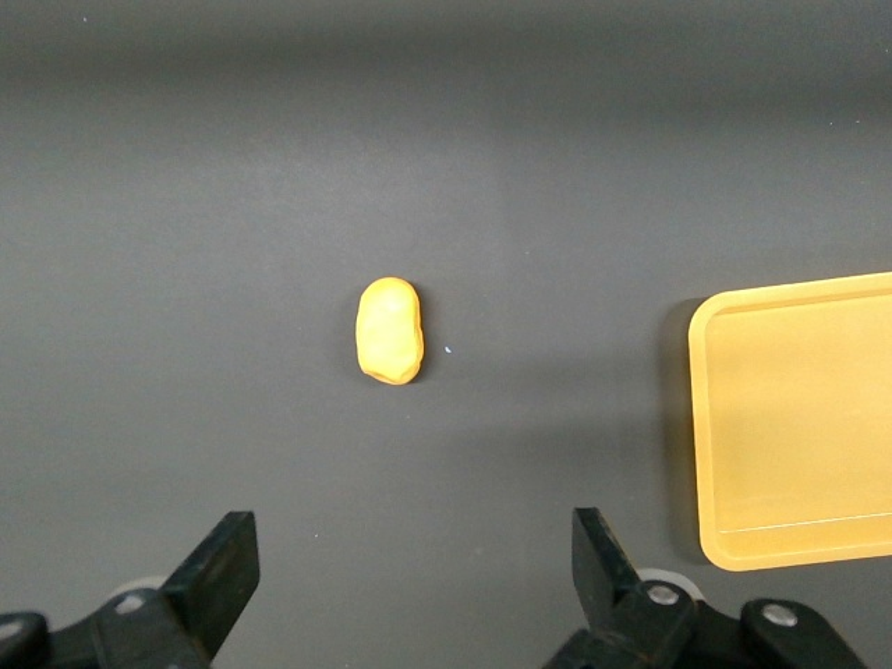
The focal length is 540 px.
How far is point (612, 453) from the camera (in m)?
0.510
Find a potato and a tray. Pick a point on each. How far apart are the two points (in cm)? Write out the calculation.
Potato: pixel (388, 317), depth ≈ 44.6 cm
Tray: pixel (790, 361), depth ≈ 49.4 cm
Offset across the image ≈ 36.7 cm
Depth offset = 49.4 − 44.6 = 4.8 cm
Straight-line distance = √(offset across the image² + depth offset²) = √(36.7² + 4.8²) = 37.0 cm
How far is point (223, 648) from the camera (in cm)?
53.8
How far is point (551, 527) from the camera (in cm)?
52.0
